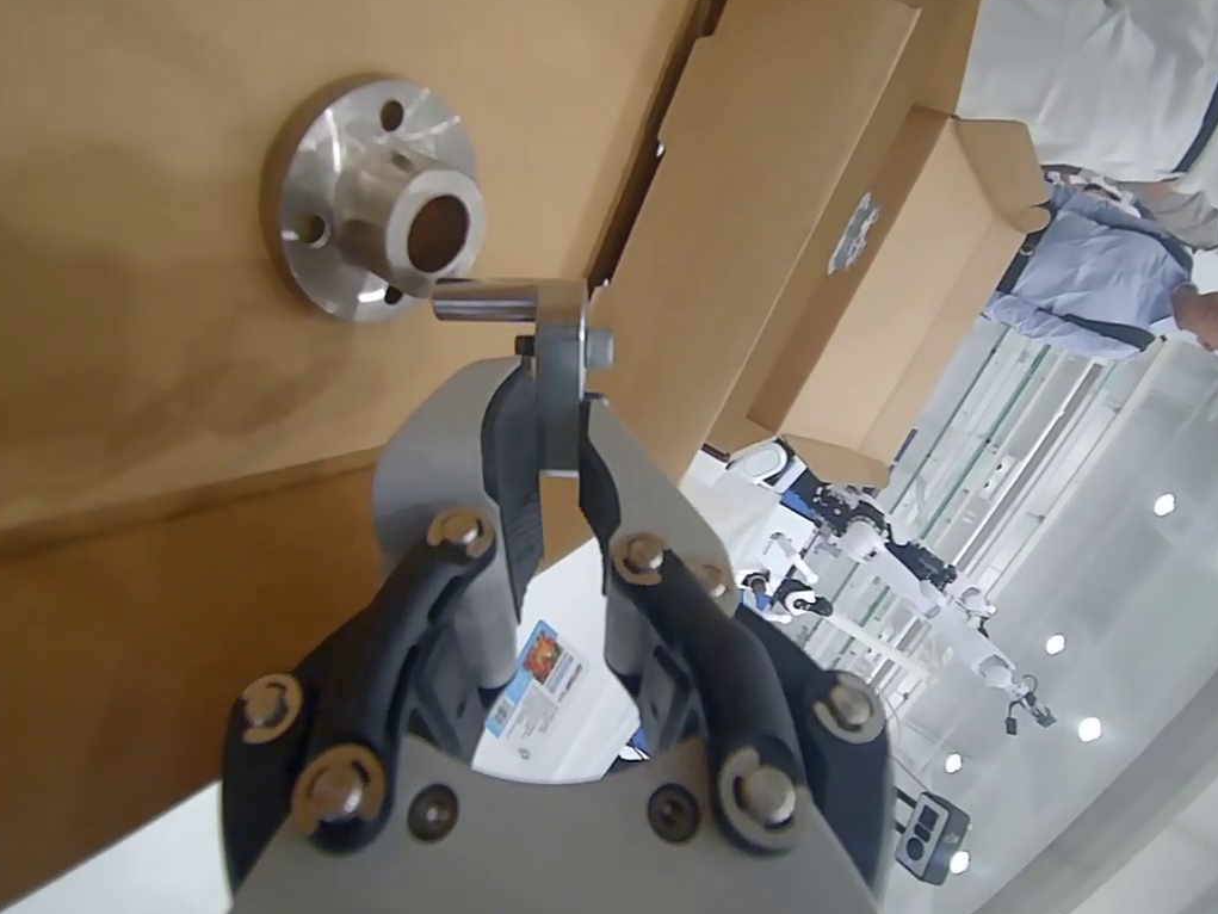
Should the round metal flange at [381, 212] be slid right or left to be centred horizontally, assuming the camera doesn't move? right
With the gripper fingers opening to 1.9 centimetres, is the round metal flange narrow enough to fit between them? no
